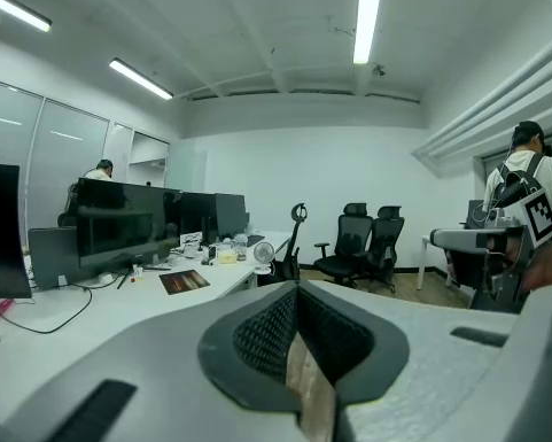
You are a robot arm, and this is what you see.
> I want the one farther from the camera, the spot at pixel (437,264) or the spot at pixel (196,79).
The spot at pixel (196,79).
> For this image, determine the depth of the spot at pixel (224,195).
1.57 m.
> What's the range from the camera to the spot at pixel (354,117)?
2.56 m.
> From where this photo was taken, how far away is the spot at pixel (412,257)?
2.43 m.
> For this image, determine the depth of the spot at pixel (440,105).
1.69 m.
> Find the distance between the spot at pixel (412,191) and the camera.
2.34 m.
> How far is the spot at pixel (437,264) away from the spot at pixel (196,79)?
5.89 m.
> Could you work out the distance between the spot at pixel (354,117) and the spot at pixel (440,105)?
1.53 m.
